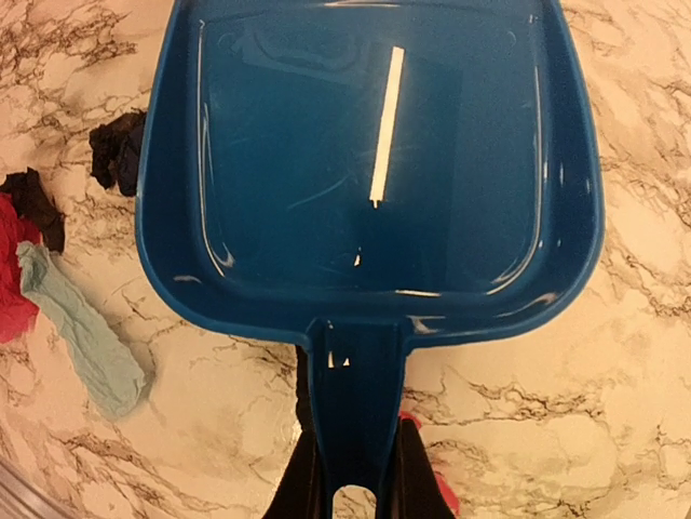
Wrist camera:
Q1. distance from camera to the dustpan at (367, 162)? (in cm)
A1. The camera is 9.9 cm from the dustpan at (367, 162).

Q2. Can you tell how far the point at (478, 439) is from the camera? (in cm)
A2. Roughly 19.2 cm.

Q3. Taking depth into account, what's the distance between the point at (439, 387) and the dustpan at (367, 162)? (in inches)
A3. They're about 5.9 in apart.

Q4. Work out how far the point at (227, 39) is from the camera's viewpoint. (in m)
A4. About 0.101 m from the camera.

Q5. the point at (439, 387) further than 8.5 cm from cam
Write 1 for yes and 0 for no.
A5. 1

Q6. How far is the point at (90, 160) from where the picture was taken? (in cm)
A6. Close to 23.3 cm.

